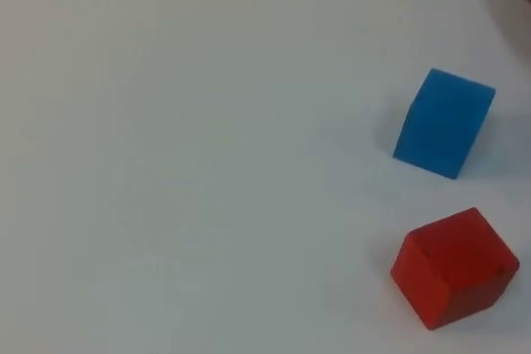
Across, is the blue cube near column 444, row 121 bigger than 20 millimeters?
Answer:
Yes.
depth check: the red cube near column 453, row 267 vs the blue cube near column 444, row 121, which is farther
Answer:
blue cube
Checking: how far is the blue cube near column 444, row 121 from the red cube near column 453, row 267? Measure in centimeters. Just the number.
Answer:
12.6
